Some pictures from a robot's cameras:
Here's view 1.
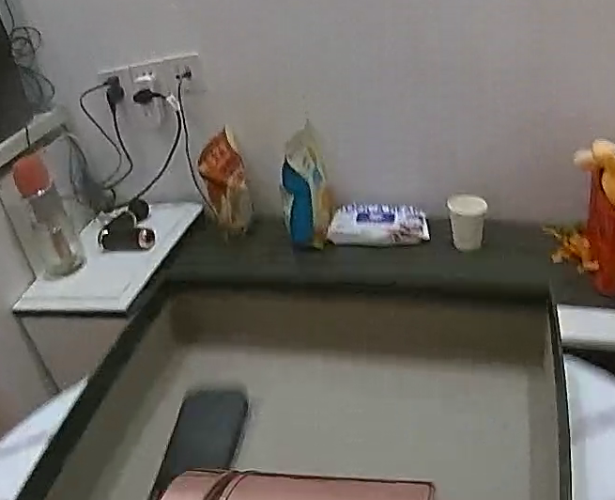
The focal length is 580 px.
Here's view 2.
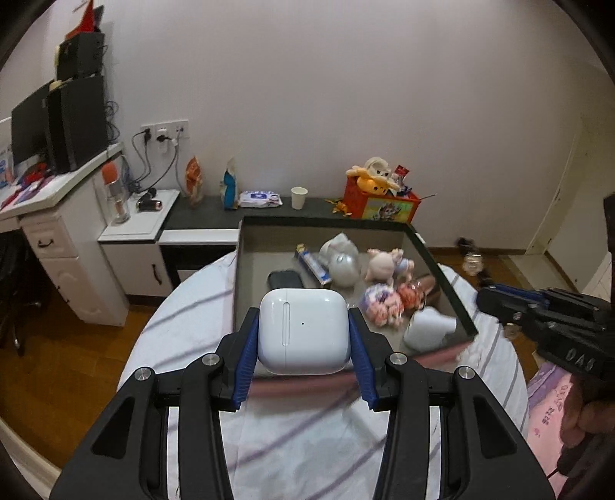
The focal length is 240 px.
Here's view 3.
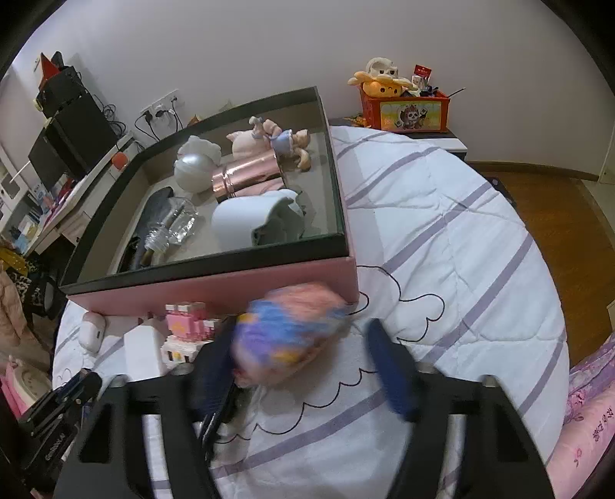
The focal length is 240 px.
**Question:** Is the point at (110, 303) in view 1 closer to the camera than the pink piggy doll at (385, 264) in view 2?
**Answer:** nope

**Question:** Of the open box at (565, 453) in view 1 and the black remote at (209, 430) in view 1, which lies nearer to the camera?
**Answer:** the open box

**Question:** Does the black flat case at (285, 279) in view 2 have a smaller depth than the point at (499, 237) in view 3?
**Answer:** nope

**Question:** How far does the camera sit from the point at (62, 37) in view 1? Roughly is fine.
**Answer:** 119 cm

